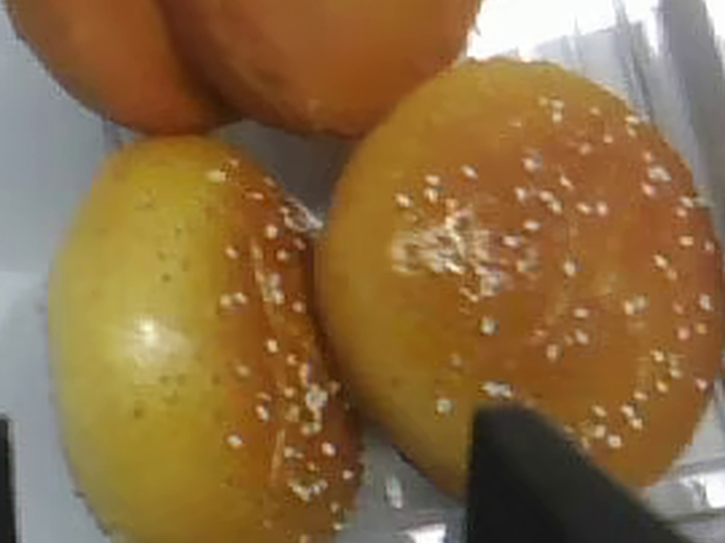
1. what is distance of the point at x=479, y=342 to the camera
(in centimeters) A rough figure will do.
About 25 cm.
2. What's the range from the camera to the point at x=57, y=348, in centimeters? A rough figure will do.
It's roughly 23 cm from the lens.
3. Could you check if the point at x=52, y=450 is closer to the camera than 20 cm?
No
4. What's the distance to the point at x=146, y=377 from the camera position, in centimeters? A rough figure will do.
I'd say 23 cm.
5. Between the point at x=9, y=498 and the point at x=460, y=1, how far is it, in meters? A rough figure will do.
It's about 0.21 m.
